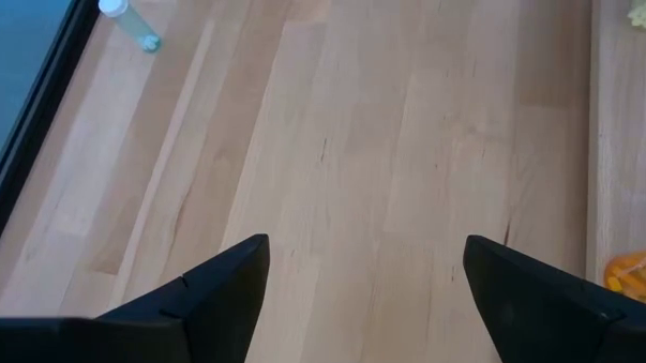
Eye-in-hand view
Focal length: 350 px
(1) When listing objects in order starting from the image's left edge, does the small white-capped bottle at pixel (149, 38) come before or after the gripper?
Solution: before
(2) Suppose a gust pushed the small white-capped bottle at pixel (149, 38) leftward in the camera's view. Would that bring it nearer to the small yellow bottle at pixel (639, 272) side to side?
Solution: no
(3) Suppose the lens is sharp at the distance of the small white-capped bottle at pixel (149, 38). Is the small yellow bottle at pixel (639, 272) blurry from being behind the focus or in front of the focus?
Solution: in front of the focus
